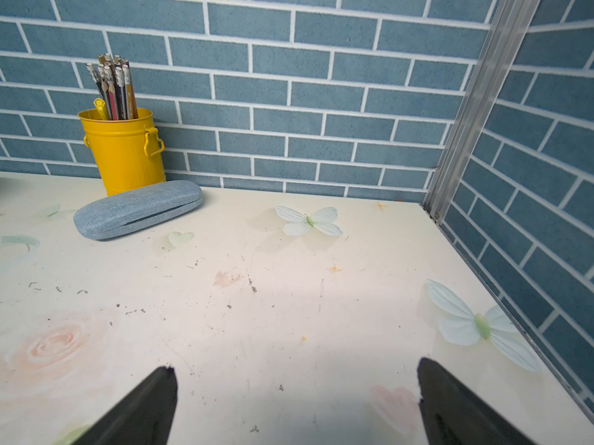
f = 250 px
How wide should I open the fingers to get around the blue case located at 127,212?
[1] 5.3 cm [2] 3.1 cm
1
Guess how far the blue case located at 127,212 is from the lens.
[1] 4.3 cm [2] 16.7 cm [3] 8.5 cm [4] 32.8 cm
4
